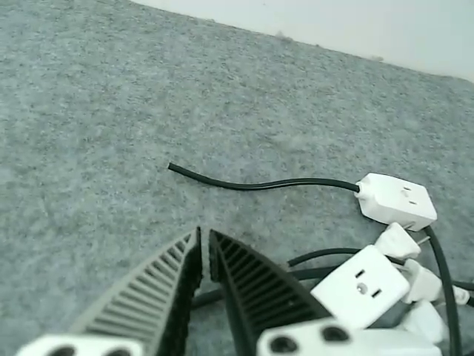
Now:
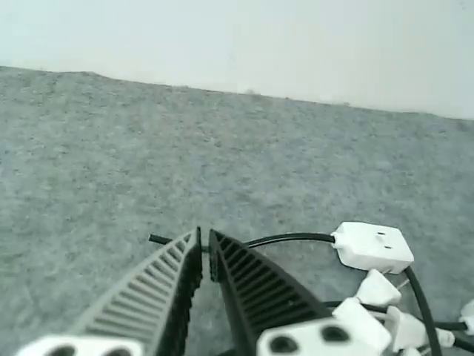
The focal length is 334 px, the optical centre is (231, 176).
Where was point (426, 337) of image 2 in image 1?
[442, 293]
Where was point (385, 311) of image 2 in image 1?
[403, 264]
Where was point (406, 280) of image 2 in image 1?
[427, 237]
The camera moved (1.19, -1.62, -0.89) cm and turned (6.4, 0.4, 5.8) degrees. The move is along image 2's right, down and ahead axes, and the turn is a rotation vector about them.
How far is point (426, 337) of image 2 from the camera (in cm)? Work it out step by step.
In image 1: (442, 293)
Lens distortion: small
Without the rotation = (442, 293) rotated by (-6.4, -0.4, -5.8) degrees = (461, 313)
Disparity in x = 461 - 426 = 35 px
Pixels from centre = 461 - 231 = 230 px
Depth = (focal length * move right - pixels from centre * move ahead) / disparity = (334 * 1.19 - 230 * (-0.89)) / 35 = (397.46 - (-204.7)) / 35 = 602.16 / 35 = 17.2 cm
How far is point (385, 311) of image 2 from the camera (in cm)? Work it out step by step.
In image 1: (403, 264)
Lens distortion: small
Without the rotation = (403, 264) rotated by (-6.4, -0.4, -5.8) degrees = (416, 286)
Disparity in x = 416 - 385 = 31 px
Pixels from centre = 416 - 231 = 185 px
Depth = (focal length * move right - pixels from centre * move ahead) / disparity = (334 * 1.19 - 185 * (-0.89)) / 31 = (397.46 - (-164.65)) / 31 = 562.11 / 31 = 18.1 cm
